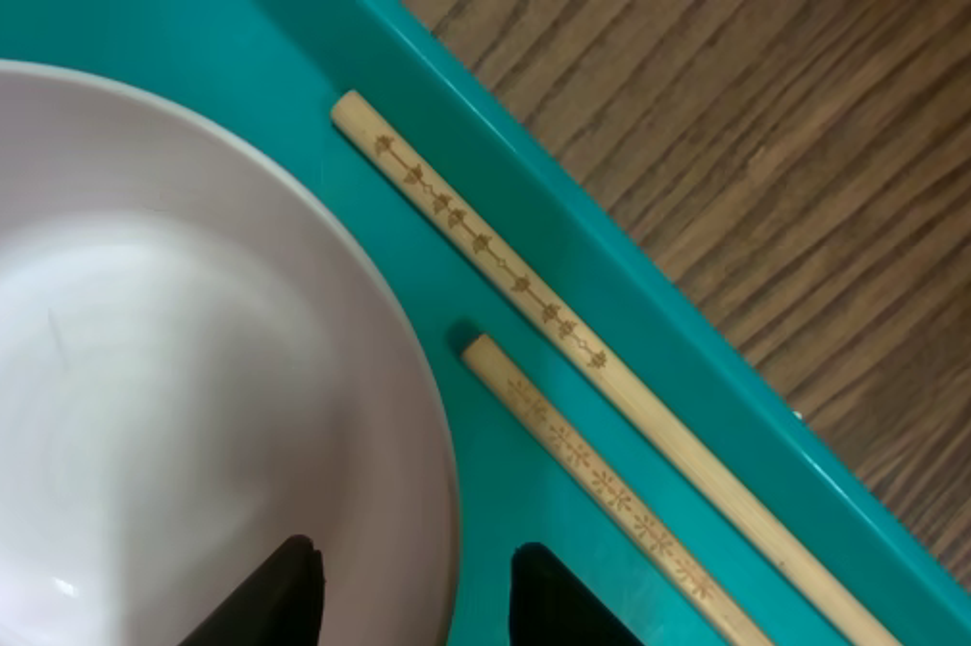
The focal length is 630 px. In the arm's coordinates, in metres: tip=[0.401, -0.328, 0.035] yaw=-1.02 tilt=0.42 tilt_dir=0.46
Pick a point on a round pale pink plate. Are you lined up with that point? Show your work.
Round pale pink plate: at (120, 395)
Where the gripper would land: (412, 568)
Error right in the picture ≈ -0.056 m
Error up in the picture ≈ 0.024 m
Picture right, in the arm's axes = (cos(yaw), sin(yaw)) = (cos(-1.02), sin(-1.02)) = (0.523, -0.852)
Picture up, in the arm's axes = (-sin(yaw), cos(yaw)) = (0.852, 0.523)
Move = error right * picture right + error up * picture up = -0.056 * (0.523, -0.852) + 0.024 * (0.852, 0.523) = (-0.009, 0.060) m
Target = tip + move = (0.401, -0.328) + (-0.009, 0.060) = (0.392, -0.268) m
Length of the move = sqrt((-0.009)^2 + 0.060^2) = 0.061 m
Lined up (within 0.02 m)? 0.061 >= 0.02, so no
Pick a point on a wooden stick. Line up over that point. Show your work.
Wooden stick: at (364, 125)
Where the gripper would land: (412, 568)
Error right in the picture ≈ -0.009 m
Error up in the picture ≈ 0.076 m
Picture right, in the arm's axes = (cos(yaw), sin(yaw)) = (cos(-1.02), sin(-1.02)) = (0.523, -0.852)
Picture up, in the arm's axes = (-sin(yaw), cos(yaw)) = (0.852, 0.523)
Move = error right * picture right + error up * picture up = -0.009 * (0.523, -0.852) + 0.076 * (0.852, 0.523) = (0.060, 0.047) m
Target = tip + move = (0.401, -0.328) + (0.060, 0.047) = (0.461, -0.281) m
Length of the move = sqrt(0.060^2 + 0.047^2) = 0.076 m
Lined up before the move (within 0.02 m)? 0.076 >= 0.02, so no
